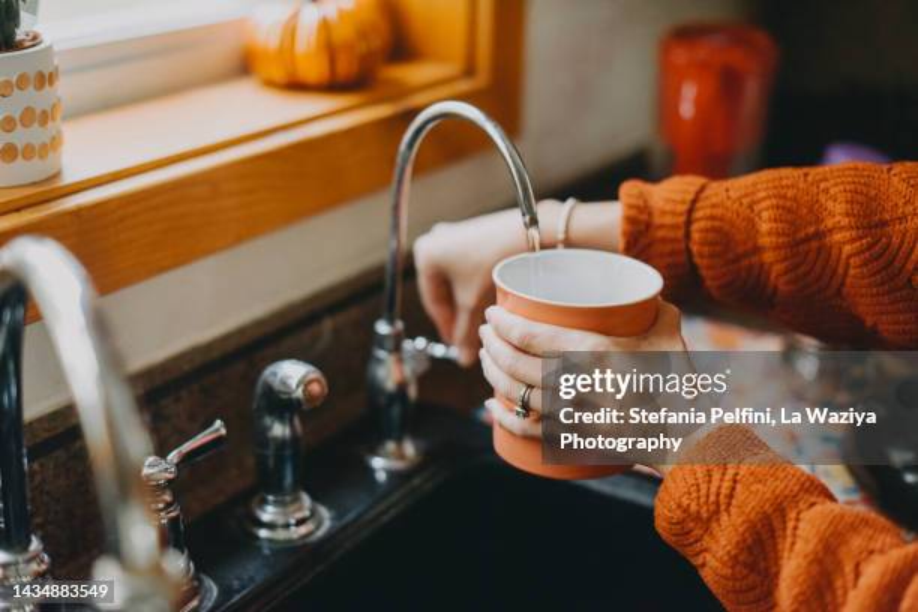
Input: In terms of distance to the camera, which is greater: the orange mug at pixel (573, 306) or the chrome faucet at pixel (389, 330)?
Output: Probably the chrome faucet.
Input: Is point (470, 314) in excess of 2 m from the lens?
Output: No
